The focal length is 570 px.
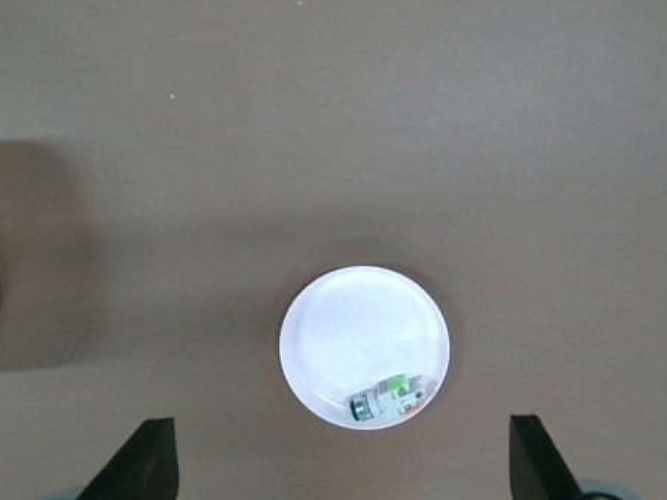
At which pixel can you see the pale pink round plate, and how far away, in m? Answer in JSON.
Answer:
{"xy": [334, 329], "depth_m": 0.624}

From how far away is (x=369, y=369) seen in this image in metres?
0.628

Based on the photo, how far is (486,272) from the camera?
0.602 meters

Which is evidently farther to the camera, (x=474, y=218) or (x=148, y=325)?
(x=148, y=325)

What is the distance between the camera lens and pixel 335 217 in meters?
0.610

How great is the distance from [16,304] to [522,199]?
57.5 centimetres

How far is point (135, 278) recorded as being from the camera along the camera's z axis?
2.129 feet

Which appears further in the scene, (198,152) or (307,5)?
(198,152)

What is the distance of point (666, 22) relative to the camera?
534 millimetres

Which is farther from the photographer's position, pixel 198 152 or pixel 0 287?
pixel 0 287

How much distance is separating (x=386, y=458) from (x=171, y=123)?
1.448ft

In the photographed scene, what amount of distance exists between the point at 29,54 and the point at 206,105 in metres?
0.198

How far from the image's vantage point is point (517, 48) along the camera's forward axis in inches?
21.91

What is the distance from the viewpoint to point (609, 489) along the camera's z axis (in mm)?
625

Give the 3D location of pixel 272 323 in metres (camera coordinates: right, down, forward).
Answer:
(-0.066, 0.081, 0.640)

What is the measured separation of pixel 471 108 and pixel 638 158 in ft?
0.599

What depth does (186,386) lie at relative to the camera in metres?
0.665

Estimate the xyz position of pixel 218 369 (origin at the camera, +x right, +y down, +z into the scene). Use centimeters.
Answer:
(-12.8, 13.3, 65.7)
